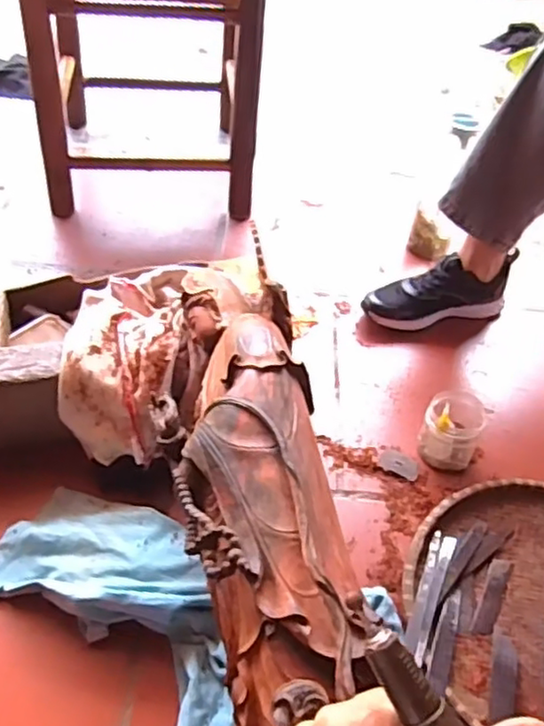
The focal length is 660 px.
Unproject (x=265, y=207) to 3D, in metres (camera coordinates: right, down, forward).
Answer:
(-0.013, -0.299, 1.275)

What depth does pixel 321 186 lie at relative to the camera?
1.36 m

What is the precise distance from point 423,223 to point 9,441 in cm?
80.3

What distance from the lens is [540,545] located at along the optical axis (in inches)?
31.86

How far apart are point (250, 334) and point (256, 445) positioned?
0.454 ft

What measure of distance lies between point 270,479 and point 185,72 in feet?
6.17

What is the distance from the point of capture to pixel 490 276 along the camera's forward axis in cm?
104.6

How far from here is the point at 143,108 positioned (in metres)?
1.47

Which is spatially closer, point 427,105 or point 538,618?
point 538,618

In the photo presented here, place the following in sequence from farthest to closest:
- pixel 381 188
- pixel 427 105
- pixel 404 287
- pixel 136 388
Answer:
1. pixel 427 105
2. pixel 381 188
3. pixel 404 287
4. pixel 136 388

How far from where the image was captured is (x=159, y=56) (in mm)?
2060

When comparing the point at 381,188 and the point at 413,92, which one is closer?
the point at 381,188

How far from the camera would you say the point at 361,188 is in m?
1.37

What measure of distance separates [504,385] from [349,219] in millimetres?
470

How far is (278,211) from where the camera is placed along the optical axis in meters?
1.27

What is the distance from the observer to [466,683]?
680 mm

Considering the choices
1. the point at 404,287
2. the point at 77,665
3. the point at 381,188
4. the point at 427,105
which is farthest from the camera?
the point at 427,105

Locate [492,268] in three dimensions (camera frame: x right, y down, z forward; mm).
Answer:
(341, -146, 1039)

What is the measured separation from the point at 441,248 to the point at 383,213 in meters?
0.16

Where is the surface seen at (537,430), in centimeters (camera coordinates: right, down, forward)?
(38.1, 9.8, 95.7)

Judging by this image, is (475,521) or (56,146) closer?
(475,521)

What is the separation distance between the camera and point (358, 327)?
1072mm

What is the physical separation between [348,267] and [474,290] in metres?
0.23
